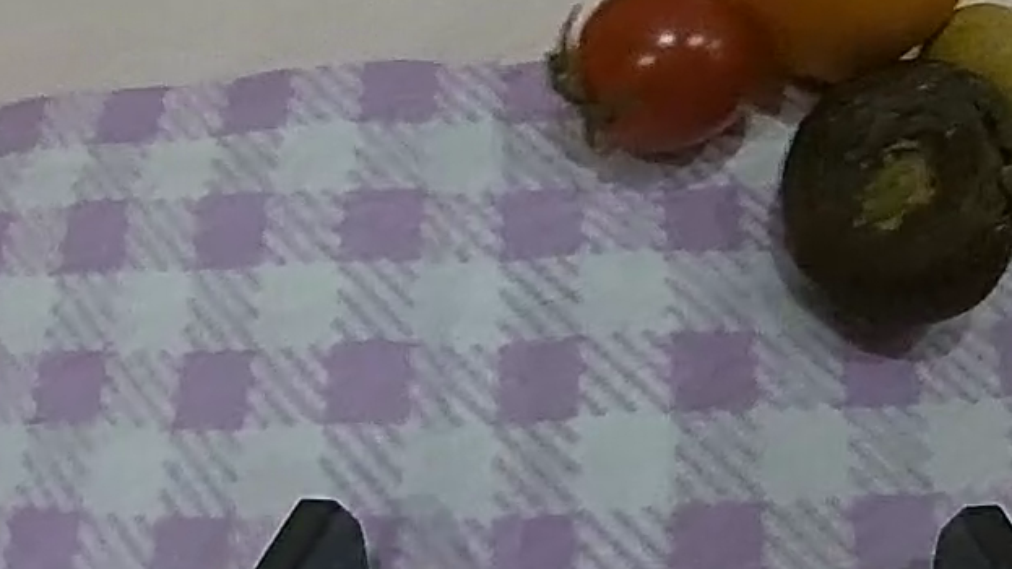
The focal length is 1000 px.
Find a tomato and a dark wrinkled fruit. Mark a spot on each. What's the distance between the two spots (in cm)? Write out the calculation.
Tomato: at (663, 64), depth ≈ 14.6 cm
Dark wrinkled fruit: at (907, 189), depth ≈ 13.6 cm
Offset in the image plane ≈ 3.9 cm
Depth offset = 14.6 − 13.6 = 1.0 cm
Distance = √(offset in the image plane² + depth offset²) = √(3.9² + 1.0²) = 4.0 cm
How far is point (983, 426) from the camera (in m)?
0.143
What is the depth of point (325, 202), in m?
0.157
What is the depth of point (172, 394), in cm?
14.1
